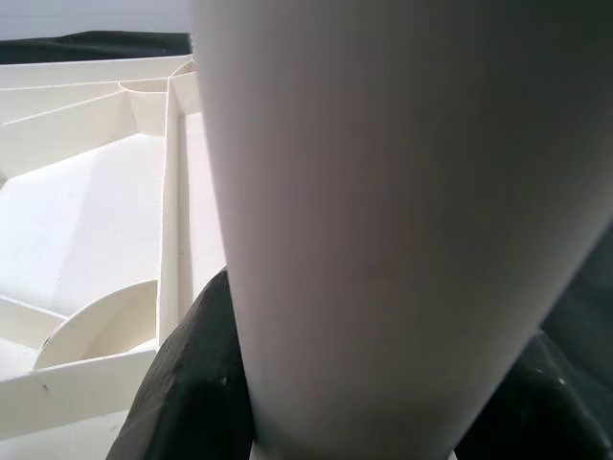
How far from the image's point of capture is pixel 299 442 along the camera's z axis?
6.1cm

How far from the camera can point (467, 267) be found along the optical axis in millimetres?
50

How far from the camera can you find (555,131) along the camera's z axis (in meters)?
0.042

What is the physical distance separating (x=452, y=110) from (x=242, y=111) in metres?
0.024

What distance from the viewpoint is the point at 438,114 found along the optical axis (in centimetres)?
4.1

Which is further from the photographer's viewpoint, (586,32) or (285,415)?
(285,415)

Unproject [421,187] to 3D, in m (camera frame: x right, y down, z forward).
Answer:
(0.013, -0.004, 0.045)

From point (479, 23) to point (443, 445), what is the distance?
6.0cm

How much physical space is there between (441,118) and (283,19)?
0.064ft

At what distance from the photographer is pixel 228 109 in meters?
0.049

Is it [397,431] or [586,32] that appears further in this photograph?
[397,431]

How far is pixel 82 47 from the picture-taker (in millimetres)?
375

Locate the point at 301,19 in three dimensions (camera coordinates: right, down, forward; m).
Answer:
(-0.001, -0.021, 0.040)

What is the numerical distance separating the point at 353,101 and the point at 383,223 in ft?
0.049

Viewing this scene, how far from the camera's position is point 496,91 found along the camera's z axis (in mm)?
40

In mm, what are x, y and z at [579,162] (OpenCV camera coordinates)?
(31, -7, 44)

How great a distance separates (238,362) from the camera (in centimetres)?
6.1

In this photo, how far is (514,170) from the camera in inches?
1.72

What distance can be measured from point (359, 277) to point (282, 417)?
2.7 cm

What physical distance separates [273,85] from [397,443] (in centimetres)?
5.4
